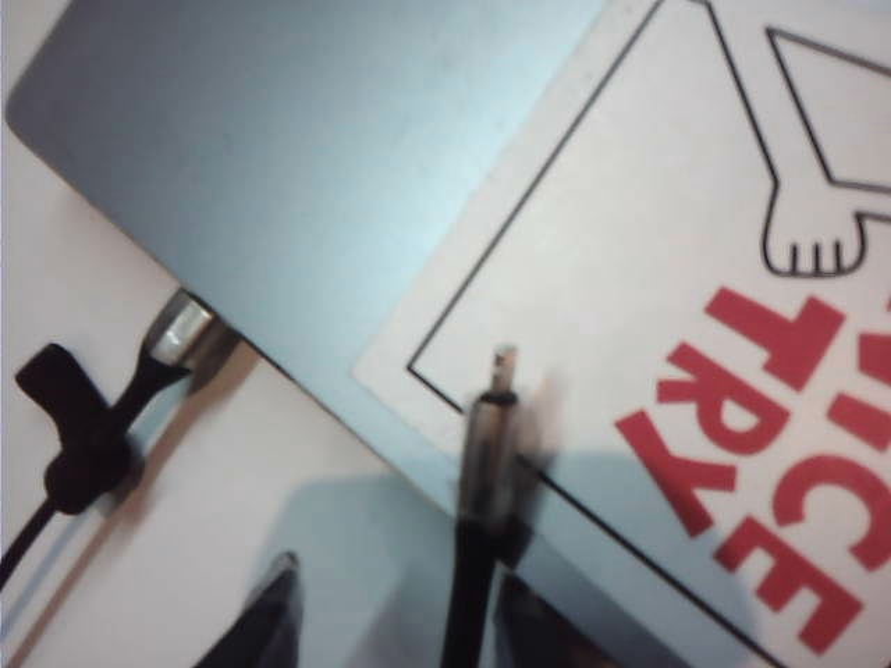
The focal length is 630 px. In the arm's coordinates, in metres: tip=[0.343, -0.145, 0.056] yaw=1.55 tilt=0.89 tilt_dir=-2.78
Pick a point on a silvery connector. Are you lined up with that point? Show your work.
Silvery connector: pixel (181, 326)
Where the gripper would land, going straight down: (462, 579)
Offset right in the image ≈ -0.057 m
Offset up in the image ≈ 0.049 m
Image right, in the arm's axes = (cos(yaw), sin(yaw)) = (cos(1.55), sin(1.55)) = (0.021, 1.000)
Image up, in the arm's axes = (-sin(yaw), cos(yaw)) = (-1.000, 0.021)
Move = offset right × image right + offset up × image up = -0.057 × (0.021, 1.000) + 0.049 × (-1.000, 0.021) = (-0.050, -0.056) m
New position = tip + move = (0.343, -0.145) + (-0.050, -0.056) = (0.293, -0.201) m
Length of the move = √((-0.050)² + (-0.056)²) = 0.075 m
Lined up (within 0.02 m)? 0.075 ≥ 0.02, so no
